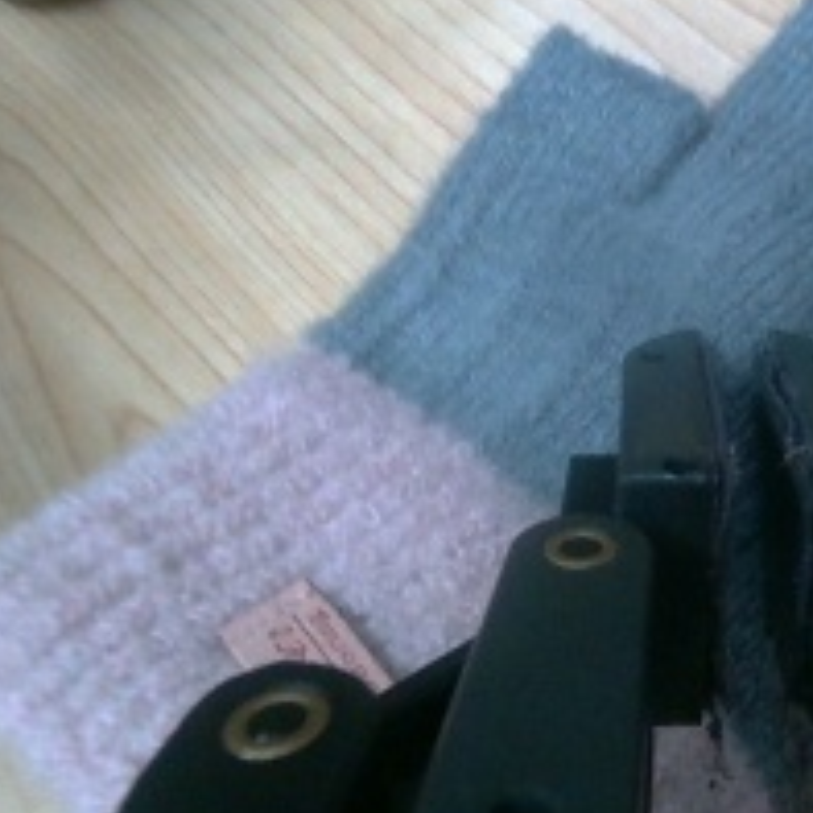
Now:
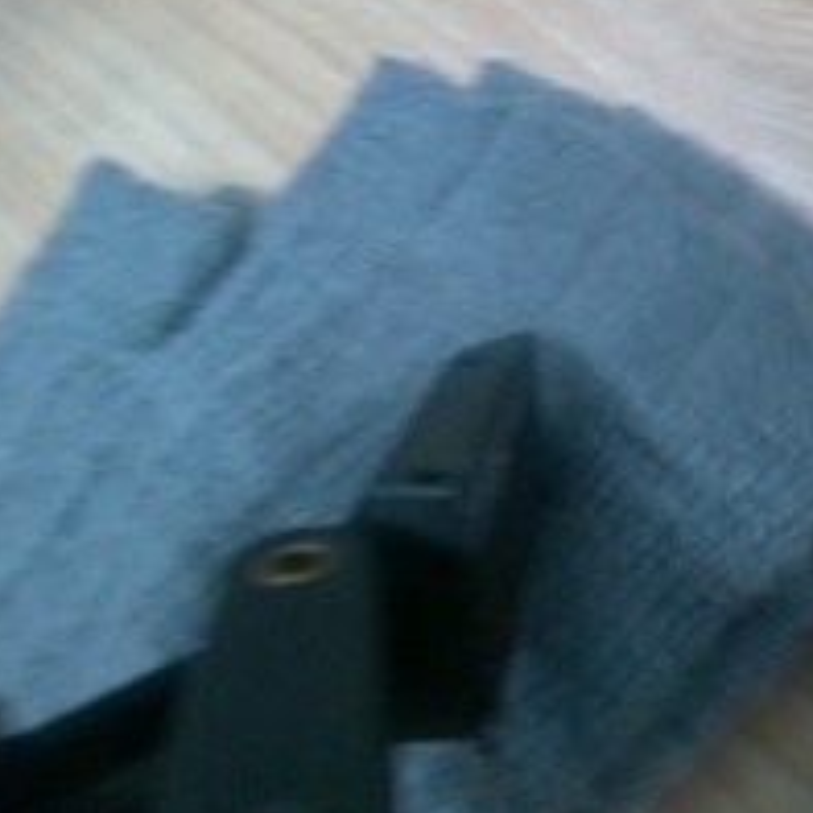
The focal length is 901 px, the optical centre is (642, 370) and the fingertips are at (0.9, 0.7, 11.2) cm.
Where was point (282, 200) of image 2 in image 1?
[736, 92]
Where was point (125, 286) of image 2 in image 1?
[608, 146]
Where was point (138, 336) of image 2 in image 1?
[626, 193]
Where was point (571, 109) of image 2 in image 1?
out of view
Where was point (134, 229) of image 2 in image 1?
[606, 95]
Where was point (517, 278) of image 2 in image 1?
out of view
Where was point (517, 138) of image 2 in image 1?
out of view
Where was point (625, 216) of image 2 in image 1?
out of view
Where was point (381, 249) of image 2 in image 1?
out of view
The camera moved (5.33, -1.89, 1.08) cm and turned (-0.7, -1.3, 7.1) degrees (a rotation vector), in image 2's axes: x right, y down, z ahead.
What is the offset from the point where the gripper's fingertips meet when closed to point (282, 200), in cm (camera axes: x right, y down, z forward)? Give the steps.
Match in image 1: (736, 92)
Lens distortion: small
Without the rotation = (736, 92) rotated by (0.7, 1.3, -7.1) degrees = (721, 68)
Shift in x = 721 - 282 = 439 px
Pixels from centre = 721 - 642 = 79 px
Depth = (focal length * move right - pixels from centre * move ahead) / shift = (901 * 5.33 - 79 * 1.08) / 439 = (4802.33 - 85.32) / 439 = 4717.01 / 439 = 10.7 cm
Right of the camera = (x - centre x) * depth / focal length = (282 - 642) * 10.7 / 901 = -4.3 cm
Down from the camera = (y - centre y) * depth / focal length = (200 - 370) * 10.7 / 901 = -2.0 cm
Offset = (right, down, depth) - fingertips = (-4.3, -2.0, 10.7) - (0.9, 0.7, 11.2) = (-5.2, -2.7, -0.5) cm
Is that point where the fingertips would close? no
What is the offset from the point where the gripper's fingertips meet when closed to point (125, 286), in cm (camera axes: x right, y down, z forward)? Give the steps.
Match in image 1: (608, 146)
Lens distortion: small
Without the rotation = (608, 146) rotated by (0.7, 1.3, -7.1) degrees = (600, 139)
Shift in x = 600 - 125 = 475 px
Pixels from centre = 600 - 642 = -42 px
Depth = (focal length * move right - pixels from centre * move ahead) / shift = (901 * 5.33 - (-42) * 1.08) / 475 = (4802.33 - (-45.36)) / 475 = 4847.69 / 475 = 10.2 cm
Right of the camera = (x - centre x) * depth / focal length = (125 - 642) * 10.2 / 901 = -5.9 cm
Down from the camera = (y - centre y) * depth / focal length = (286 - 370) * 10.2 / 901 = -1.0 cm
Offset = (right, down, depth) - fingertips = (-5.9, -1.0, 10.2) - (0.9, 0.7, 11.2) = (-6.8, -1.7, -1.0) cm
Is that point where the fingertips would close? no
